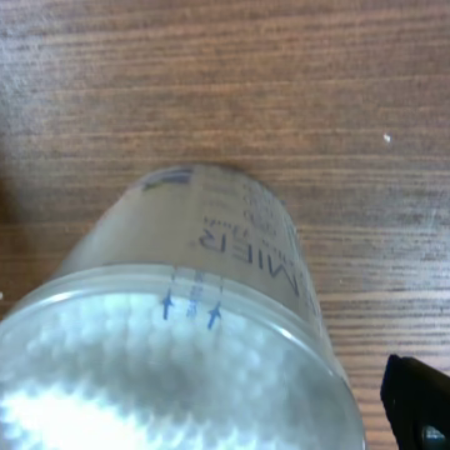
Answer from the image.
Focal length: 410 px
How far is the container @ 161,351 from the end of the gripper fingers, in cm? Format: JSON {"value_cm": 3.2}
